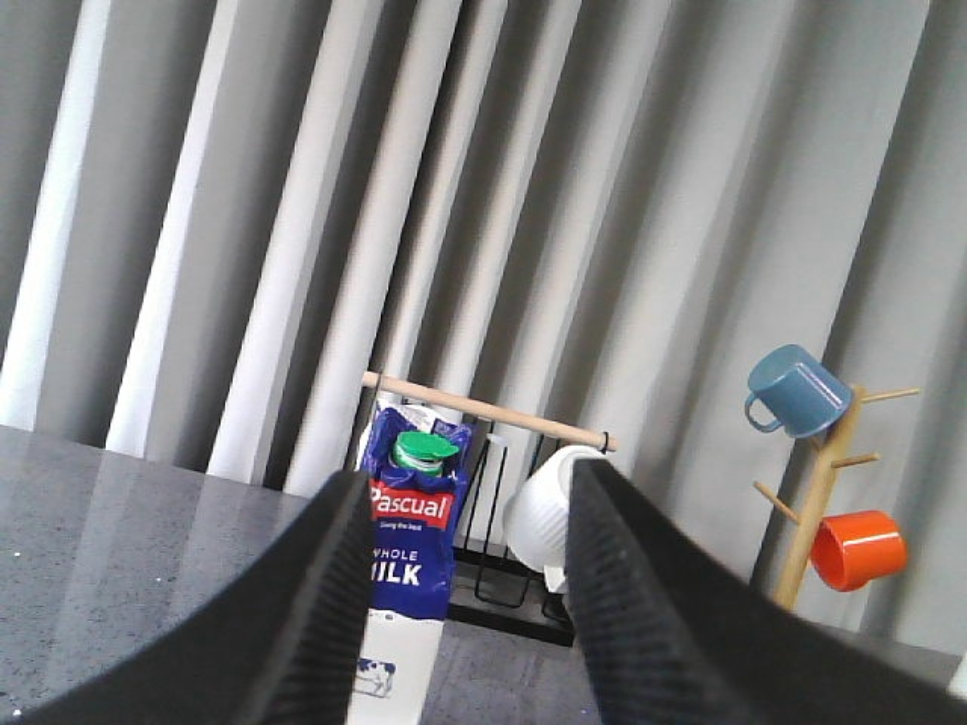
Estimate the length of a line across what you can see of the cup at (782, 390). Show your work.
Physical size: about 9.3 cm
Endpoints: (754, 367), (825, 427)
Size in pixels = sqrt((825 - 754)^2 + (427 - 367)^2) = 93 px
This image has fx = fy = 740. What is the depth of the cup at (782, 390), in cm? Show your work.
Depth = focal length * physical size / size in pixels = 740 * 9.3 / 93 = 74.0 cm
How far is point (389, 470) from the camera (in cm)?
39.4
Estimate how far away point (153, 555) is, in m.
0.600
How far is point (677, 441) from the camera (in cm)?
87.7
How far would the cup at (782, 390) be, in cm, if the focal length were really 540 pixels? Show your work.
Depth = focal length * physical size / size in pixels = 540 * 9.3 / 93 = 54.0 cm
